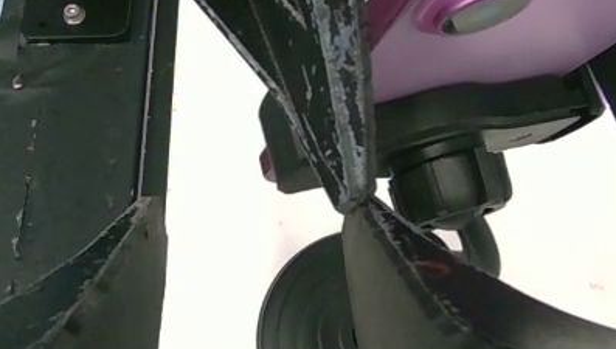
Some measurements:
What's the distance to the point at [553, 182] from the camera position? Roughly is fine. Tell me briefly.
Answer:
Somewhere near 0.38 meters.
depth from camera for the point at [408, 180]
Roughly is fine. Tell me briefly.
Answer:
It's about 0.16 meters away.
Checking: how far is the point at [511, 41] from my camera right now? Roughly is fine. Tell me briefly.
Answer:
0.14 meters from the camera.
